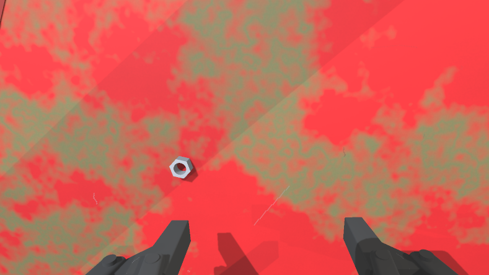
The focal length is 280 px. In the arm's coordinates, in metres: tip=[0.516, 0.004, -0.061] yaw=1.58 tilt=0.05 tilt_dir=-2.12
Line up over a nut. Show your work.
Nut: pixel (179, 172)
Going straight down, the gripper lands at: (268, 200)
Error right in the image ≈ -0.046 m
Error up in the image ≈ 0.017 m
Image right, in the arm's axes = (cos(yaw), sin(yaw)) = (cos(1.58), sin(1.58)) = (-0.009, 1.000)
Image up, in the arm's axes = (-sin(yaw), cos(yaw)) = (-1.000, -0.009)
Move = error right · image right + error up · image up = -0.046 · (-0.009, 1.000) + 0.017 · (-1.000, -0.009) = (-0.017, -0.046) m
Goal = tip + move = (0.516, 0.004) + (-0.017, -0.046) = (0.499, -0.042) m
Length of the move = √((-0.017)² + (-0.046)²) = 0.049 m
Lined up already (within 0.02 m)? 0.049 ≥ 0.02, so no
